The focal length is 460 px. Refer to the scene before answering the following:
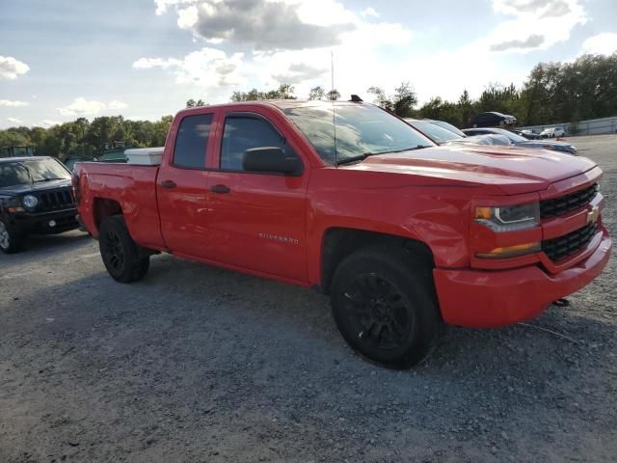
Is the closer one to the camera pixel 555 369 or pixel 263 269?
pixel 555 369

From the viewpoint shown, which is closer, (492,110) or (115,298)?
(115,298)

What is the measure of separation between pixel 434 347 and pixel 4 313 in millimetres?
4530

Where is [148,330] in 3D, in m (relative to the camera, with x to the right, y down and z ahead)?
(-1.45, 0.90, 4.21)

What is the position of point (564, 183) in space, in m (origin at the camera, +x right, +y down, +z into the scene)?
(1.58, -0.29, 2.85)

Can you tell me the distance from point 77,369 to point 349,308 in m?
2.16

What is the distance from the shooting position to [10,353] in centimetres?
398

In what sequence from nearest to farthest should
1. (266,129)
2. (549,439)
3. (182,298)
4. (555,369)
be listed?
(549,439), (555,369), (266,129), (182,298)

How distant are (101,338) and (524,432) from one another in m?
3.42

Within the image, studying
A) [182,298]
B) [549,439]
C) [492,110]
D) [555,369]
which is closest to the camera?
[549,439]

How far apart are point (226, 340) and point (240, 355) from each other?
329mm

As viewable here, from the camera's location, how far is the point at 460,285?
268 centimetres

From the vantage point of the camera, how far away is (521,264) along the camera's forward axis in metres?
2.66

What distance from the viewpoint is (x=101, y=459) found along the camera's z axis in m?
2.54

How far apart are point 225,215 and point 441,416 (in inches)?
92.3

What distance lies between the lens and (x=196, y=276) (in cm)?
568

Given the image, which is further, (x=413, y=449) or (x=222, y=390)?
(x=222, y=390)

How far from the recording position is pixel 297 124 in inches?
144

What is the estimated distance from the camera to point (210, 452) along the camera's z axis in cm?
252

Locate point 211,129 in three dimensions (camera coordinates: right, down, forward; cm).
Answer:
(-89, -94, 427)

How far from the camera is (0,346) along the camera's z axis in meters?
4.14

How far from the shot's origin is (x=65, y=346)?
401cm

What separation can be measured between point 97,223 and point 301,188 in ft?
11.7
